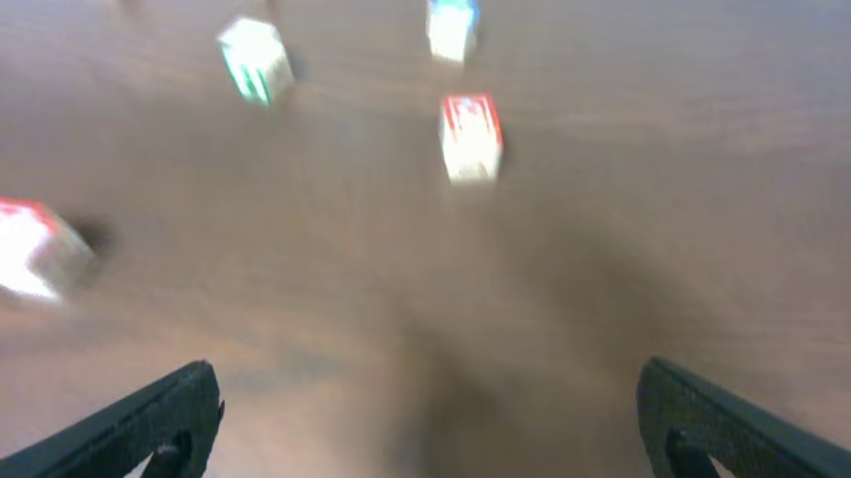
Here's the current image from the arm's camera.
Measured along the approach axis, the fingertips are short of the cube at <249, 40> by 25.2 cm.
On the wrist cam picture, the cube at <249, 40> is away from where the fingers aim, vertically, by 7.2 cm up.
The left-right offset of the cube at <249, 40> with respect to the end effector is 12.0 cm to the left.
